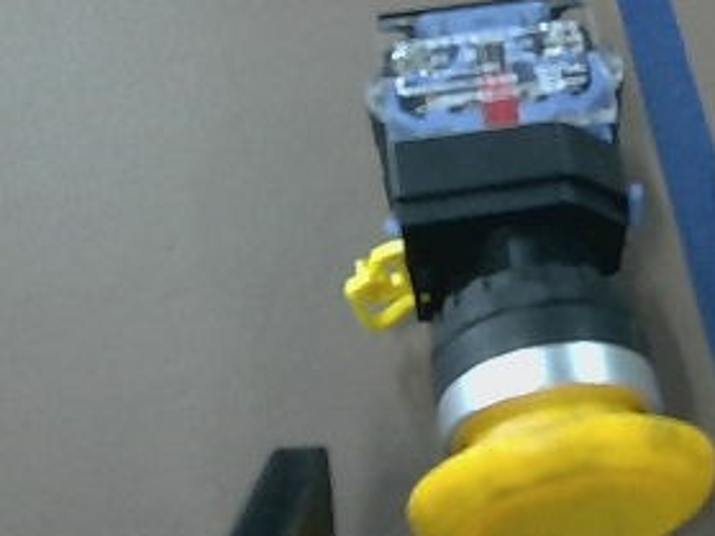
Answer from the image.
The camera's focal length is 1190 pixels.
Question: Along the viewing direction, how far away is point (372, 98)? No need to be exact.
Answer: Close to 7 inches.

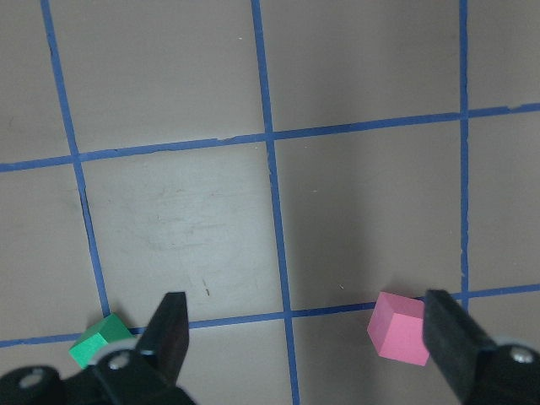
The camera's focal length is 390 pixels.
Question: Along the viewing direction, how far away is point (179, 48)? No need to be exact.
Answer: Close to 18 inches.

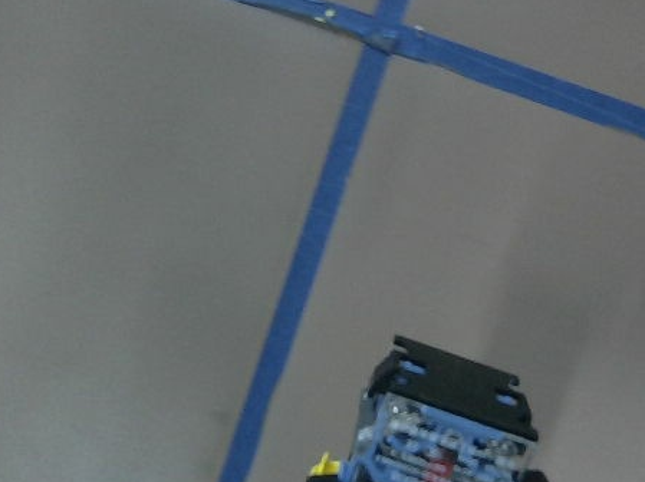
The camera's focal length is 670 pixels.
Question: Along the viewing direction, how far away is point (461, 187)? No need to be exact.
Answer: Close to 9 inches.

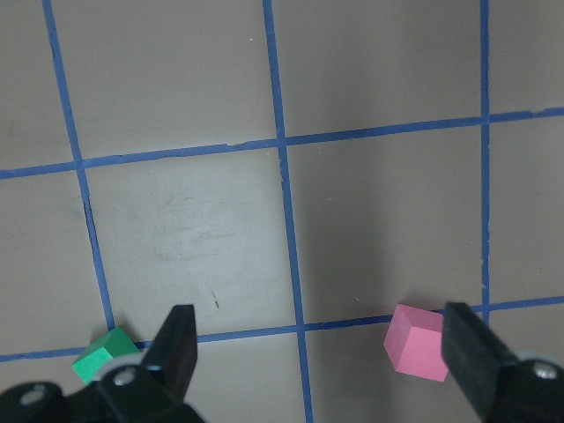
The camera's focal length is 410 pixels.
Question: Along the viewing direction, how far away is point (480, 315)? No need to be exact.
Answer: Close to 20 inches.

